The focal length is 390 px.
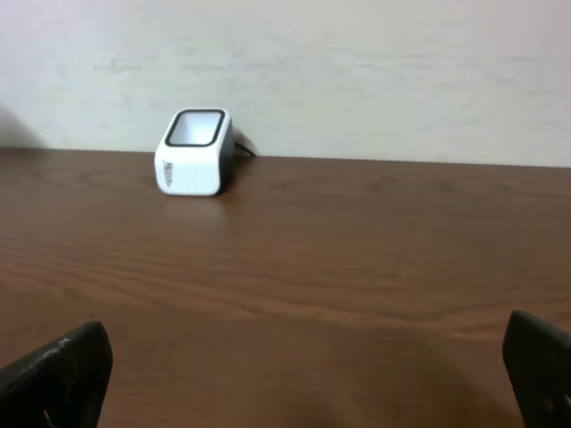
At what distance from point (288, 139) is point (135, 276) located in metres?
0.32

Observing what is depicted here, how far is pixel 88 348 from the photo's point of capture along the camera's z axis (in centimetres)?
8.6

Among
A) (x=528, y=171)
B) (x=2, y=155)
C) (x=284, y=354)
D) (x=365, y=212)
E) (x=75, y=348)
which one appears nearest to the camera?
(x=75, y=348)

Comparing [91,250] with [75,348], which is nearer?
[75,348]

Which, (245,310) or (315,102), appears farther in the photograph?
(315,102)

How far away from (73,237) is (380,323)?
1.168 ft

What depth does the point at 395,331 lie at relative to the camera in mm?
303

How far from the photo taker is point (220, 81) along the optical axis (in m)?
0.58

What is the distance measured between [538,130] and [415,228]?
260 mm

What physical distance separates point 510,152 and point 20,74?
0.78 meters

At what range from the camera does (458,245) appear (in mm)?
392

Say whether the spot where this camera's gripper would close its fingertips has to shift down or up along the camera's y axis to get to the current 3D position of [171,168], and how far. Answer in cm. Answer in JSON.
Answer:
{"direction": "up", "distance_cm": 9.4}

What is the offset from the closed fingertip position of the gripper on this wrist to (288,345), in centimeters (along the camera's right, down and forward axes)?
(-0.1, 6.8, 20.5)

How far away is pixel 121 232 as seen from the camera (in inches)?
17.94

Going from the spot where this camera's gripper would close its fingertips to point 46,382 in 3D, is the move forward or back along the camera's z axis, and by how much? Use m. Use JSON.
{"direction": "back", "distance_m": 0.022}

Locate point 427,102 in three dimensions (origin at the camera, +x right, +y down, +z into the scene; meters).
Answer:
(0.199, -0.155, 0.530)

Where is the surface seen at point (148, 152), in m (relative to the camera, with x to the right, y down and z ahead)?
(-0.234, -0.105, 0.668)

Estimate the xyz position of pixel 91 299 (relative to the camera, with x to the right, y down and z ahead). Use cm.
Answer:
(-17.8, 7.8, 36.0)

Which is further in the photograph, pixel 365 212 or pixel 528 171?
pixel 528 171

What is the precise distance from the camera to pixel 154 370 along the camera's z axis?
289 millimetres

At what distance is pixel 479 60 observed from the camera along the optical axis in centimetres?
48.8

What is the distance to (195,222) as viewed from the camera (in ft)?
1.52

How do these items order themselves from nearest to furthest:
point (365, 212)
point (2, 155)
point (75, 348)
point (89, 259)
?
point (75, 348), point (89, 259), point (365, 212), point (2, 155)

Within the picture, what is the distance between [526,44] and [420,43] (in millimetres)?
129

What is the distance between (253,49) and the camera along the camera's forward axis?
54.4cm

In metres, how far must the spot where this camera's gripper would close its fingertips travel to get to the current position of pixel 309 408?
0.19

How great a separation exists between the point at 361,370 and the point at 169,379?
13.8 centimetres
